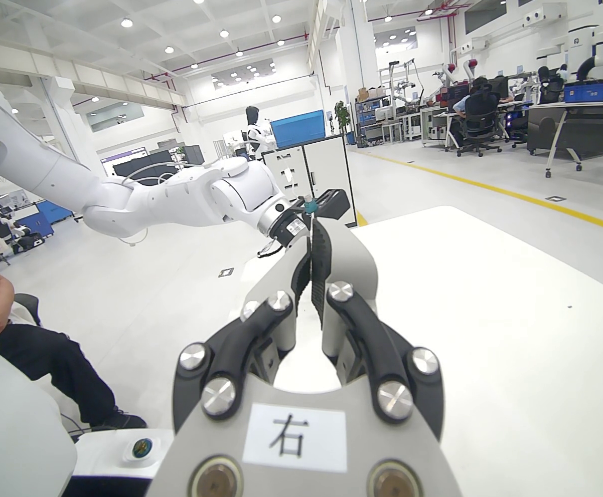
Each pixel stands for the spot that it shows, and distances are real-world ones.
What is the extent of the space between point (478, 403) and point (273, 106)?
22.607 feet

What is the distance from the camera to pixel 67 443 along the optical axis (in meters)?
0.31

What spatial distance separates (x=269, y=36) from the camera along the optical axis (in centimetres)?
545.8

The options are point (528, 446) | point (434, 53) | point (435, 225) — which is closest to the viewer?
point (528, 446)

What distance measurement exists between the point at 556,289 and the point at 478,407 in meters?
0.22

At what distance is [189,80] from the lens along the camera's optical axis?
5632mm

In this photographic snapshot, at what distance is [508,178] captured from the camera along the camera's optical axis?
2528 mm

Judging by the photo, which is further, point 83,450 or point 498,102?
point 498,102

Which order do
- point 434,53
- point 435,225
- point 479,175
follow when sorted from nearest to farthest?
point 435,225, point 479,175, point 434,53

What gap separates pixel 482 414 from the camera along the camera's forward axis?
230 millimetres

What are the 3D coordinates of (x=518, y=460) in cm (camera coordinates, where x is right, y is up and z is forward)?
(18.1, -17.9, 18.9)

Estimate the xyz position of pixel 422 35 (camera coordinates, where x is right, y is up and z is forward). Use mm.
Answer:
(3046, 5317, 5458)

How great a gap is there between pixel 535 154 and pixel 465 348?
4137 millimetres

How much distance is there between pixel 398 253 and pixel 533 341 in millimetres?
273

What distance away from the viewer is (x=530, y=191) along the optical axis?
6.889 ft

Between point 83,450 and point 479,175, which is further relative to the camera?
point 479,175

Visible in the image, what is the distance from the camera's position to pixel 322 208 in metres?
0.31

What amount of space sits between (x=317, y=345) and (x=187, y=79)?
748.2 centimetres

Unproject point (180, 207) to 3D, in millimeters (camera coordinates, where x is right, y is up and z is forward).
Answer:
(-221, 76, 429)

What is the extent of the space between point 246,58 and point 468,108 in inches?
204.24

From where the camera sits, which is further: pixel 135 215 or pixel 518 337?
pixel 135 215

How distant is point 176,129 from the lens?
18.780ft

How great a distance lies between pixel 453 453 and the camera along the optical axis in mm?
210
